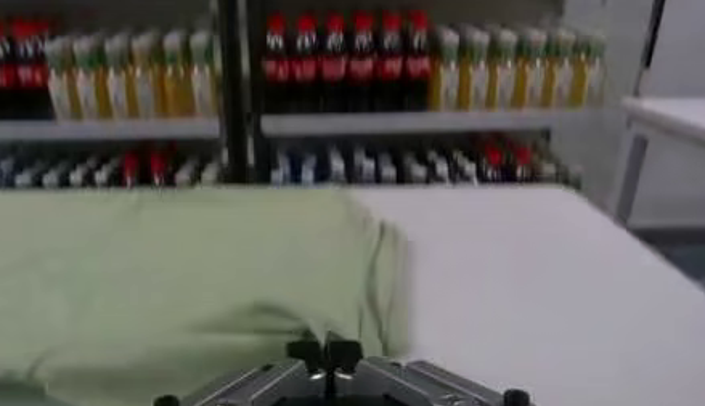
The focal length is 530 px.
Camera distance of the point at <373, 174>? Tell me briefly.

From where the picture was taken, the point at <373, 174> is about 1420 millimeters away.

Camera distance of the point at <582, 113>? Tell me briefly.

From where the picture was taken, the point at <582, 113> is about 1394 millimeters away.

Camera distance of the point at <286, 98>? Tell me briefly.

From where the picture was taken, the point at <286, 98> is about 1358 millimeters away.

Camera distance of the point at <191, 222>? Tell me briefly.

From where the picture was taken, the point at <191, 222> is about 561 millimeters away.

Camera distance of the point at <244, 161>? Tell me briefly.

From where the picture was taken, the point at <244, 161> is about 1306 millimeters away.

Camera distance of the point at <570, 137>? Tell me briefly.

From where the picture was taken, the point at <570, 137> is about 1676 millimeters away.

